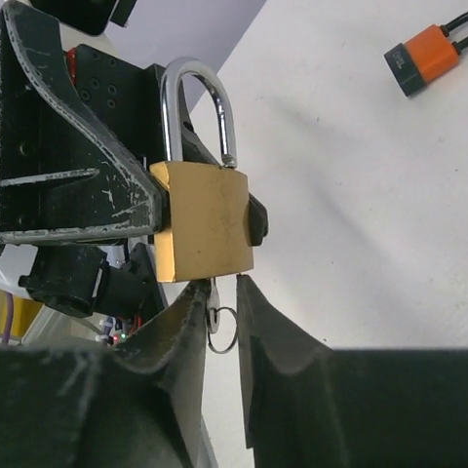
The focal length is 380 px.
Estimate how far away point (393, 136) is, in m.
0.30
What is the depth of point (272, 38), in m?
0.51
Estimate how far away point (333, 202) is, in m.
0.33
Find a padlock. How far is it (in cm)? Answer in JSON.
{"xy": [203, 243], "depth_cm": 12.9}
